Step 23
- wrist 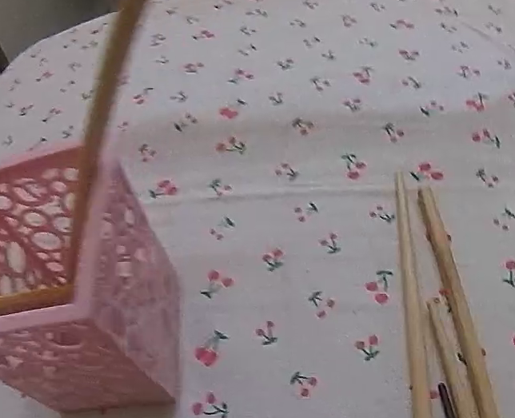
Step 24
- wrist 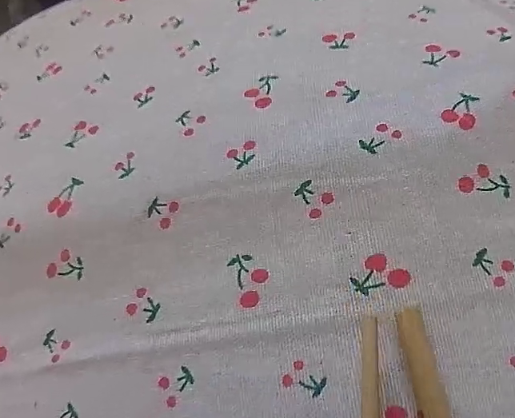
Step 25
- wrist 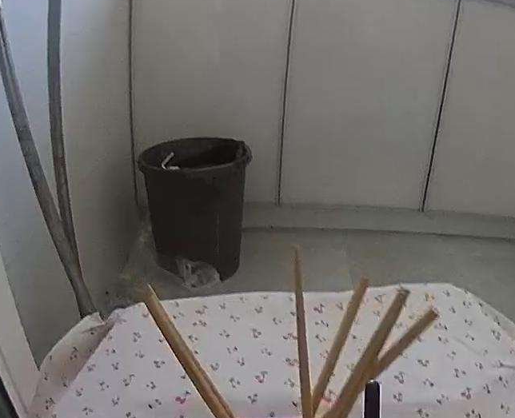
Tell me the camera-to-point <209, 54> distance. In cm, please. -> Maybe 119.1 centimeters.
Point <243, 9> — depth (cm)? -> The camera is 114.2 centimeters from point <243, 9>.
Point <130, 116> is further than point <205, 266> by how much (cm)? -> Approximately 18.2 centimeters.
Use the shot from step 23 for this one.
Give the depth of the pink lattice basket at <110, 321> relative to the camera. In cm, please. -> The camera is 15.3 centimeters from the pink lattice basket at <110, 321>.
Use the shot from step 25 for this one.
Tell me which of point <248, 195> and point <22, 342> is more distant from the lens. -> That would be point <248, 195>.
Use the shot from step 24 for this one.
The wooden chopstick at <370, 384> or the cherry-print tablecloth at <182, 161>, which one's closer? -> the wooden chopstick
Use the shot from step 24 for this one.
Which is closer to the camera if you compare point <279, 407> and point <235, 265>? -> Point <279, 407> sits closer.
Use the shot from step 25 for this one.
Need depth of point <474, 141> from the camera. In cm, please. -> It's 123.6 centimeters away.
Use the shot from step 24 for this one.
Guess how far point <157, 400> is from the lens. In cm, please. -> 14.2 centimeters, roughly.
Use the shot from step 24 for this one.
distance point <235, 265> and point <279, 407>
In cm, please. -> It comes to 4.8 centimeters.
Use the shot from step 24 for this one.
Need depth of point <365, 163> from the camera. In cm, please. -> The camera is 16.0 centimeters from point <365, 163>.
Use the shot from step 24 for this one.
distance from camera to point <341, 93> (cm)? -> I'd estimate 18.0 centimeters.
